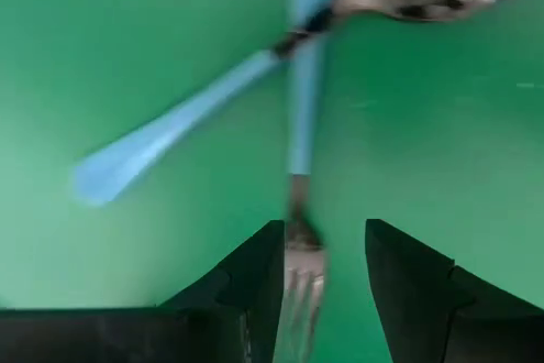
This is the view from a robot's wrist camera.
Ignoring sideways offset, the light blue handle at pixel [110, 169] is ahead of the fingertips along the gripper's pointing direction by 0.040 metres.
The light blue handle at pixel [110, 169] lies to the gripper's left.
